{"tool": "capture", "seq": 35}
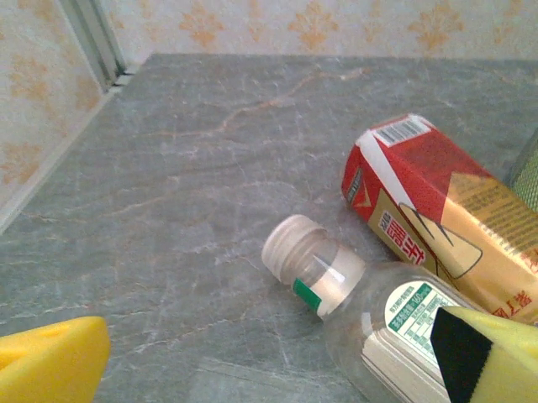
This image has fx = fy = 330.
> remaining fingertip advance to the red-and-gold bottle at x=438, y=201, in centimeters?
9.3 cm
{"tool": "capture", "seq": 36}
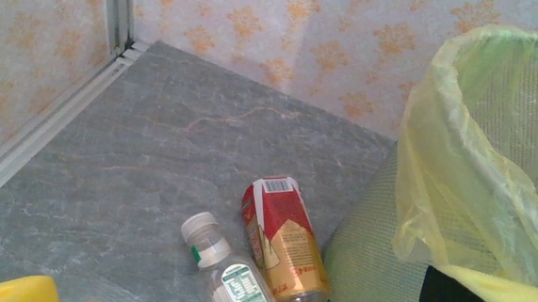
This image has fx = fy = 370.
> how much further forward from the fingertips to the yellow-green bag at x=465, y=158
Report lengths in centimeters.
11.4 cm
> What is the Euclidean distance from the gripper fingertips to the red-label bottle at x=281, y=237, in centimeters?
30.9 cm
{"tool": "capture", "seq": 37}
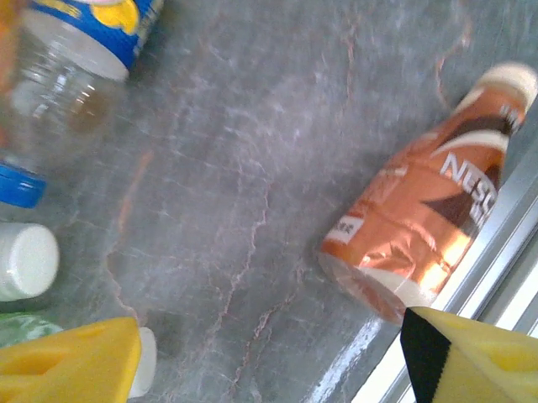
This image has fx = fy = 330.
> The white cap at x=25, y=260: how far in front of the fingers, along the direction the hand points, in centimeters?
6.8 cm
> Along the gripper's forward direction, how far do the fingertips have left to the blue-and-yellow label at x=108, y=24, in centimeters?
12.6 cm
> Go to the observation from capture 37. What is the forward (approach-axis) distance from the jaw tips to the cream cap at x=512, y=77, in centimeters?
13.1 cm
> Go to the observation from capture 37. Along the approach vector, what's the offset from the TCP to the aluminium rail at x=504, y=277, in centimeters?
8.8 cm
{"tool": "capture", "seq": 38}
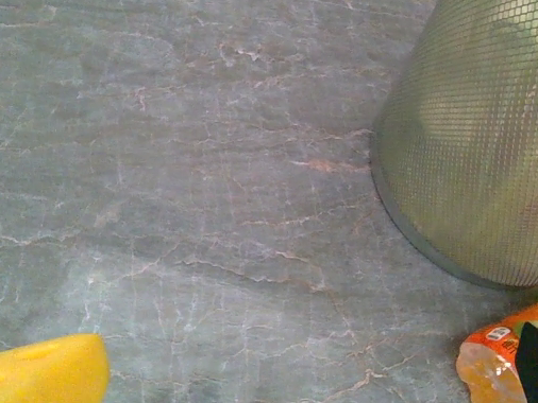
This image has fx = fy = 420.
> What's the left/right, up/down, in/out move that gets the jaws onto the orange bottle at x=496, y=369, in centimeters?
right by 11.6 cm / down by 14.0 cm / forward by 11.5 cm
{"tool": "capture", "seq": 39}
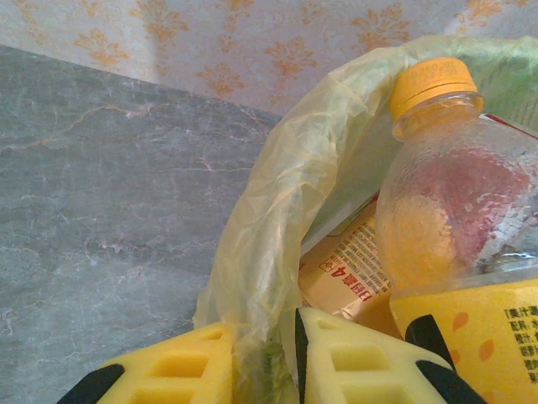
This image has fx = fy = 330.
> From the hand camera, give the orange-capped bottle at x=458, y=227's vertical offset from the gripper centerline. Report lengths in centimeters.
up by 2.6 cm
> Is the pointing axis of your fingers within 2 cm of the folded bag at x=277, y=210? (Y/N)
N
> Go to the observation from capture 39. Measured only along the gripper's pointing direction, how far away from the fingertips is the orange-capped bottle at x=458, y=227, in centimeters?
1.1 cm
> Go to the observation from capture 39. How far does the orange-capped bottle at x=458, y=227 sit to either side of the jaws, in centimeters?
right by 5.2 cm
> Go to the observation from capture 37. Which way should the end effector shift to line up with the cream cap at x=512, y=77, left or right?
right
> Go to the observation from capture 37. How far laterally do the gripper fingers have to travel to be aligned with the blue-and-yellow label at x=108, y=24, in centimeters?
left by 8.6 cm
